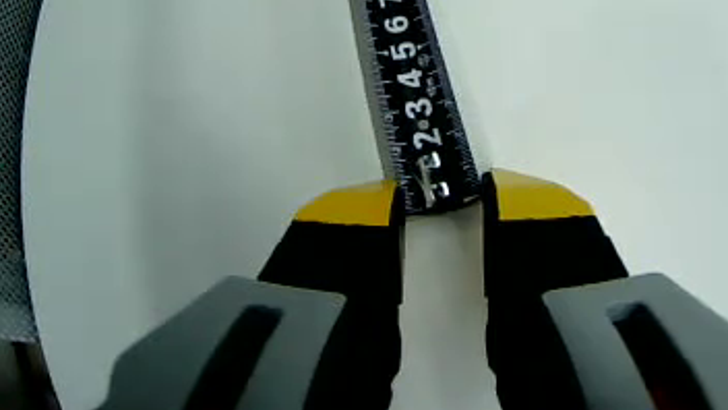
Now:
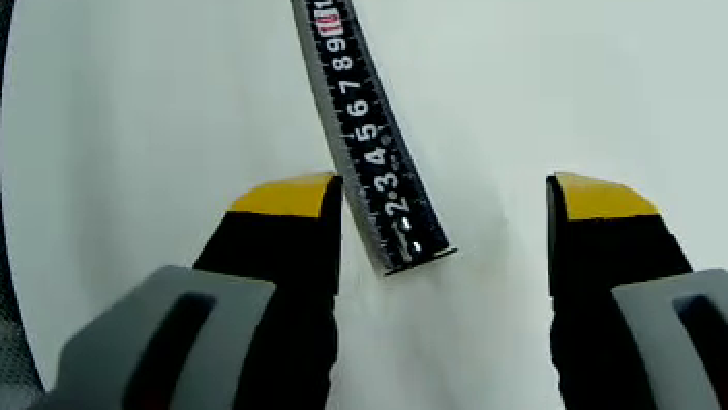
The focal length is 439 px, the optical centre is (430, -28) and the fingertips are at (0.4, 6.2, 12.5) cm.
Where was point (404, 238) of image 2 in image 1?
[430, 174]
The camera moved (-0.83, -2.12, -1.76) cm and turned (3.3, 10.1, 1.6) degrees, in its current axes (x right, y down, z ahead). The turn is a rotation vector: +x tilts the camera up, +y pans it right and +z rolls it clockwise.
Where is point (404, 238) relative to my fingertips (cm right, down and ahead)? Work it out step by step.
Match in image 1: (430, 174)
Lens distortion: too large to triangulate
Depth by eye ≈ 12.5 cm
Right of the camera ≈ -0.9 cm
Down from the camera ≈ 8.7 cm
Offset = (right, down, depth) - fingertips = (-0.9, 8.7, 12.5) - (0.4, 6.2, 12.5) = (-1.3, 2.5, 0.0) cm
Between the fingers? no
